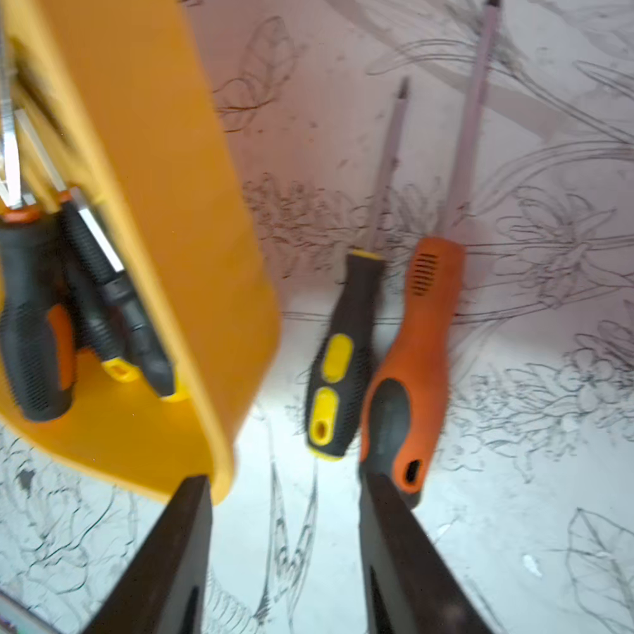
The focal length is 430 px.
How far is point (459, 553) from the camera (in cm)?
18.0
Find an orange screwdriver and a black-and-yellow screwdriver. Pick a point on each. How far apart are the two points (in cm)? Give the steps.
Orange screwdriver: at (418, 340), depth: about 16.6 cm
Black-and-yellow screwdriver: at (342, 359), depth: about 17.7 cm
Difference across the image: about 2.9 cm
Depth difference = 17.7 - 16.6 = 1.1 cm
Distance = sqrt(difference across the image^2 + depth difference^2) = sqrt(2.9^2 + 1.1^2) = 3.1 cm
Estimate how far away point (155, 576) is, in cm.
6.7
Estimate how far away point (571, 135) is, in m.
0.168
